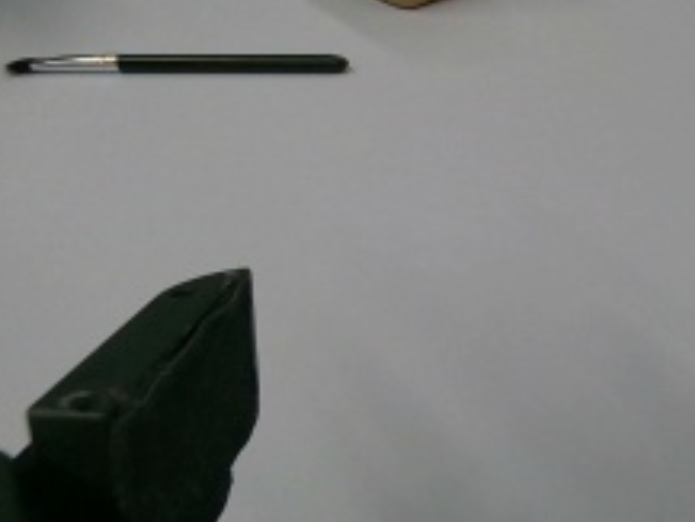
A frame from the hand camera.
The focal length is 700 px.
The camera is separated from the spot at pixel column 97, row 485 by 7 centimeters.
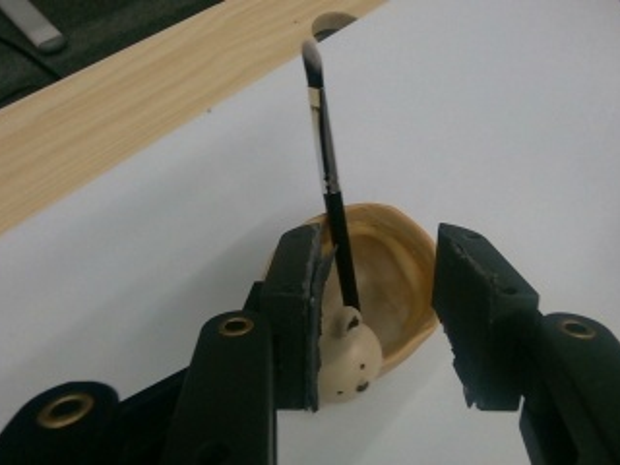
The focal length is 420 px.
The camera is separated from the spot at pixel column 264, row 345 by 7 centimeters.
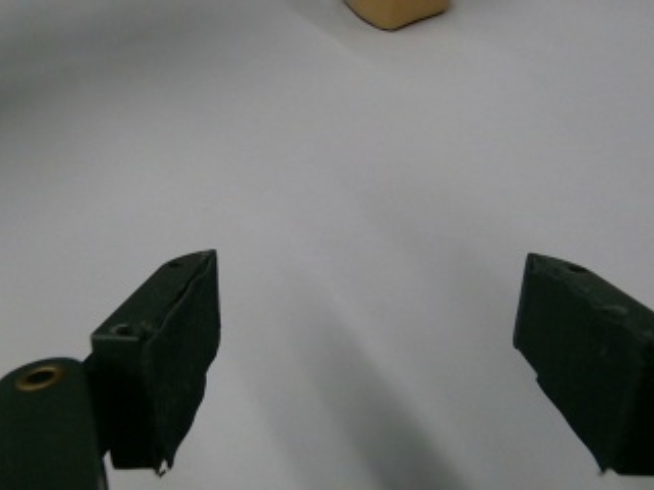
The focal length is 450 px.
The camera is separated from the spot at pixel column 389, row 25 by 28 centimeters.
